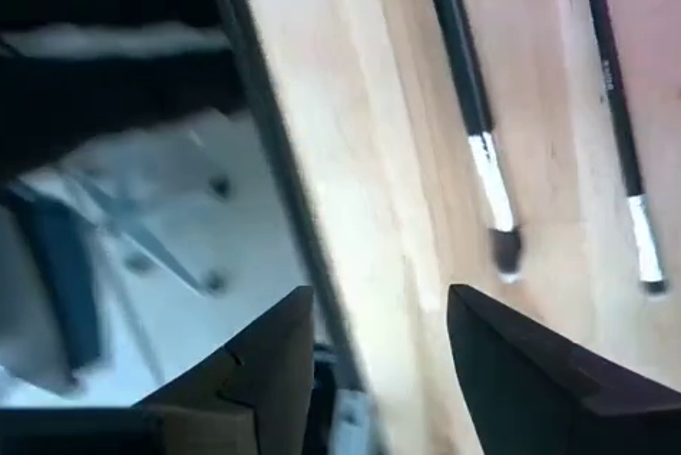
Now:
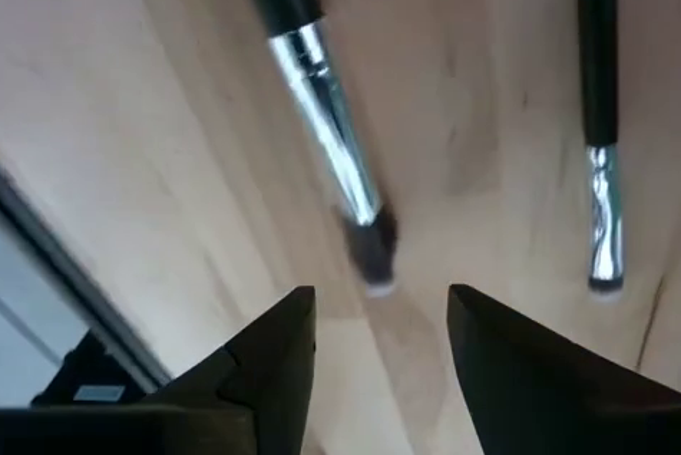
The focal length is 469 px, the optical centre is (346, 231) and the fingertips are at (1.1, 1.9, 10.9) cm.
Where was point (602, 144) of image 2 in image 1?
[636, 194]
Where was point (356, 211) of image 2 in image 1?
[500, 224]
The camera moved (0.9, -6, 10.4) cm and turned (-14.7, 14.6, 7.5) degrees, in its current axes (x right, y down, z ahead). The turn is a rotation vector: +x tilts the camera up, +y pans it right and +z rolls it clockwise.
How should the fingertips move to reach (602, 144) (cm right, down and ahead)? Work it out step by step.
Same point in image 1: (636, 194)
Lens distortion: small
Corrected for the turn = (636, 194) rotated by (14.7, -14.6, -7.5) degrees = (488, 50)
Shift in x = 488 - 602 = -114 px
Pixels from centre = 488 - 346 = 142 px
Depth = (focal length * move right - pixels from centre * move ahead) / shift = (469 * 0.9 - 142 * 10.4) / (-114) = (422.1 - 1476.8) / (-114) = -1054.7 / (-114) = 9.3 cm
Right of the camera = (x - centre x) * depth / focal length = (602 - 346) * 9.3 / 469 = 5.1 cm
Down from the camera = (y - centre y) * depth / focal length = (144 - 231) * 9.3 / 469 = -1.7 cm
From the fingertips = (right, down, depth) - fingertips = (5.1, -1.7, 9.3) - (1.1, 1.9, 10.9) = (4.0, -3.6, -1.6) cm
Between the fingers? no
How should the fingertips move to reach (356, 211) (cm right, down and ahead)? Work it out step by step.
Same point in image 1: (500, 224)
Lens distortion: small
Corrected for the turn = (500, 224) rotated by (14.7, -14.6, -7.5) degrees = (369, 91)
Shift in y = 91 - 211 = -120 px
Pixels from centre = 91 - 231 = -140 px
Depth = (focal length * move down - pixels from centre * move ahead) / shift = (469 * (-6) - (-140) * 10.4) / (-120) = (-2814 - (-1456)) / (-120) = -1358 / (-120) = 11.3 cm
Right of the camera = (x - centre x) * depth / focal length = (356 - 346) * 11.3 / 469 = 0.2 cm
Down from the camera = (y - centre y) * depth / focal length = (211 - 231) * 11.3 / 469 = -0.5 cm
From the fingertips = (right, down, depth) - fingertips = (0.2, -0.5, 11.3) - (1.1, 1.9, 10.9) = (-0.9, -2.4, 0.4) cm
Between the fingers? no
